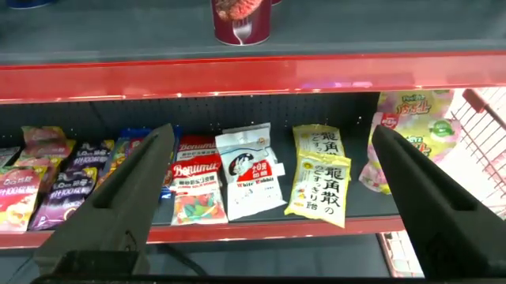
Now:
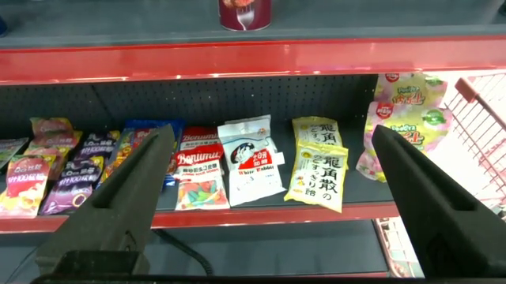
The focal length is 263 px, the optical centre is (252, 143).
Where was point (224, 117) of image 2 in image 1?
[223, 125]
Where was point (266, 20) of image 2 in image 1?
[265, 34]
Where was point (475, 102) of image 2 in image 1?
[484, 113]
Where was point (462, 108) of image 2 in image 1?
[470, 118]
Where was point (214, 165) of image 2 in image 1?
[212, 177]
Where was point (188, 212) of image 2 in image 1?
[185, 227]
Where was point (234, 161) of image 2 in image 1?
[232, 173]
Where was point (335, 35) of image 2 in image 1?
[340, 50]
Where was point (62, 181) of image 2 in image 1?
[53, 193]
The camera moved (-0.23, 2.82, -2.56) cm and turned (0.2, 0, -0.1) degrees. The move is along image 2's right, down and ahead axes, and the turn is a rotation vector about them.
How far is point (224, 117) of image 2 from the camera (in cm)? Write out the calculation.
Same point in image 1: (223, 125)
Lens distortion: small
Without the rotation = (223, 125) rotated by (-0.2, 0, 0.1) degrees = (223, 126)
Disparity in y = 126 - 117 = 9 px, too small to triangulate
Depth ≈ 79.5 cm
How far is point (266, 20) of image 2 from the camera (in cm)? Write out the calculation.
Same point in image 1: (265, 34)
Lens distortion: small
Without the rotation = (265, 34) rotated by (-0.2, 0, 0.1) degrees = (265, 35)
Disparity in y = 35 - 20 = 15 px
Pixels from centre = 35 - 143 = -108 px
Depth = (focal length · move down - pixels from centre · move ahead) / disparity = (263 · 2.82 - (-108) · (-2.56)) / 15 = (741.66 - 276.48) / 15 = 465.18 / 15 = 31.0 cm
